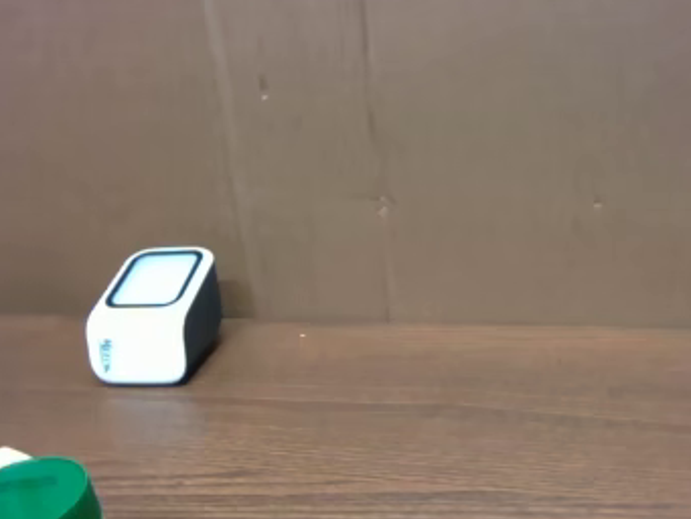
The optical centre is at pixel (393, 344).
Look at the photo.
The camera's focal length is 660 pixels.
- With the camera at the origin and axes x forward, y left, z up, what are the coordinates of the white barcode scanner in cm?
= [54.9, 20.1, 2.0]
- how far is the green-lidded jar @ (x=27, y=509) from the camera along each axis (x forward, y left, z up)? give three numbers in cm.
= [28.6, 16.0, -7.3]
